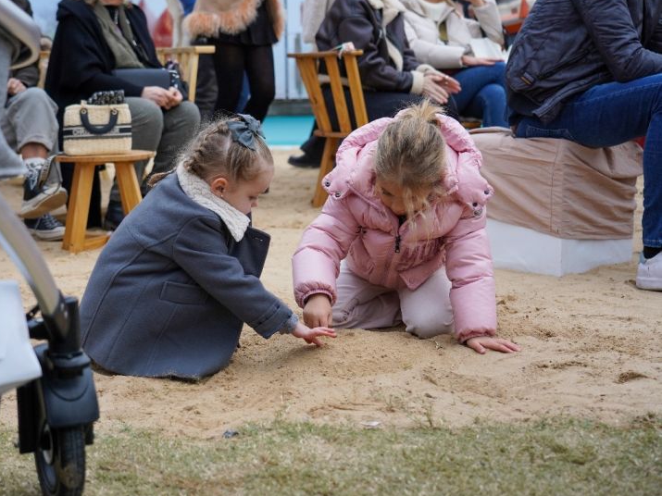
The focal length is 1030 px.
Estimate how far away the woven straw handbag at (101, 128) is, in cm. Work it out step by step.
Opposite edges: (62, 127), (131, 127)
Actual span ≈ 33.1 cm
Span in pixels = 131 - 62 = 69 px
Depth = focal length × actual span / span in pixels = 1030 × 33.1 / 69 = 494.1 cm
